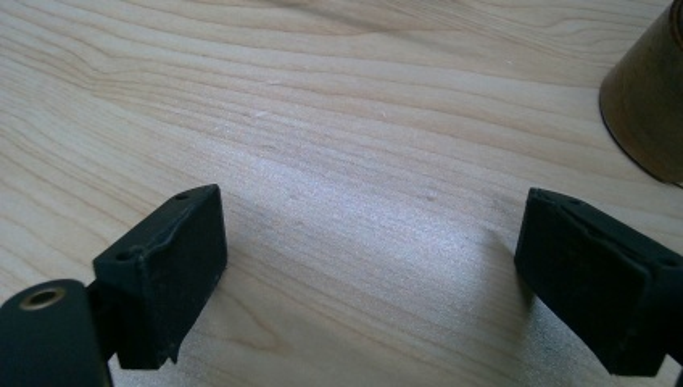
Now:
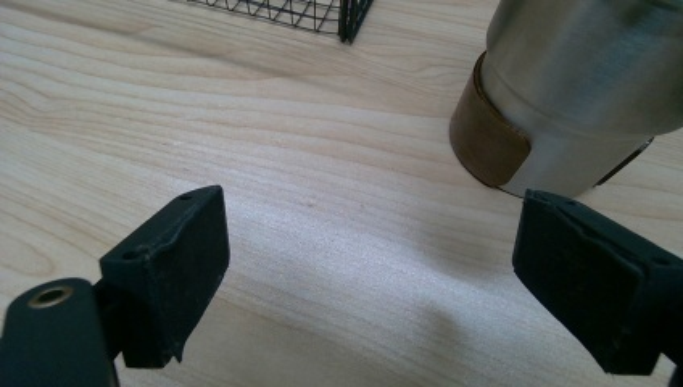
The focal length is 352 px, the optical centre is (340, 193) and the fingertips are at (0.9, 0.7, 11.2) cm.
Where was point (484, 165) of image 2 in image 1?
[664, 154]
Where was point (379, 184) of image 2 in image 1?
[514, 174]
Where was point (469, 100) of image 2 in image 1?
[656, 65]
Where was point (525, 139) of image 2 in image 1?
out of view
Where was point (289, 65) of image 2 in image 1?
[385, 17]
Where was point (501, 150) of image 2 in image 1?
out of view
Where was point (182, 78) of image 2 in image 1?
[259, 33]
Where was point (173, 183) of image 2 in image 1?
[257, 164]
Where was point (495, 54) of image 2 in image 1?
out of view
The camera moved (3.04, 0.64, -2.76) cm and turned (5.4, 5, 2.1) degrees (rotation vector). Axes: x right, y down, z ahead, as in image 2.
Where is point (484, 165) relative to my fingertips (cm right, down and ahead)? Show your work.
In image 1: (664, 154)
Lens distortion: small
Corrected for the turn = (664, 154) rotated by (-5.4, -5, -2.1) degrees = (608, 179)
Shift in x = 608 - 484 = 124 px
Pixels from centre = 608 - 340 = 268 px
Depth = (focal length · move right - pixels from centre · move ahead) / shift = (352 · 3.04 - 268 · (-2.76)) / 124 = (1070.08 - (-739.68)) / 124 = 1809.76 / 124 = 14.6 cm
Right of the camera = (x - centre x) · depth / focal length = (484 - 340) · 14.6 / 352 = 6.0 cm
Down from the camera = (y - centre y) · depth / focal length = (165 - 193) · 14.6 / 352 = -1.2 cm
From the fingertips = (right, down, depth) - fingertips = (6.0, -1.2, 14.6) - (0.9, 0.7, 11.2) = (5.1, -1.9, 3.4) cm
If I closed now, would that point be between the fingertips? no
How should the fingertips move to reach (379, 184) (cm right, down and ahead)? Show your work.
In image 1: (514, 174)
Lens distortion: small
Corrected for the turn = (514, 174) rotated by (-5.4, -5, -2.1) degrees = (477, 202)
Shift in x = 477 - 379 = 98 px
Pixels from centre = 477 - 340 = 137 px
Depth = (focal length · move right - pixels from centre · move ahead) / shift = (352 · 3.04 - 137 · (-2.76)) / 98 = (1070.08 - (-378.12)) / 98 = 1448.2 / 98 = 14.8 cm
Right of the camera = (x - centre x) · depth / focal length = (379 - 340) · 14.8 / 352 = 1.6 cm
Down from the camera = (y - centre y) · depth / focal length = (184 - 193) · 14.8 / 352 = -0.4 cm
From the fingertips = (right, down, depth) - fingertips = (1.6, -0.4, 14.8) - (0.9, 0.7, 11.2) = (0.7, -1.1, 3.6) cm
If I closed now, would that point be between the fingertips? no
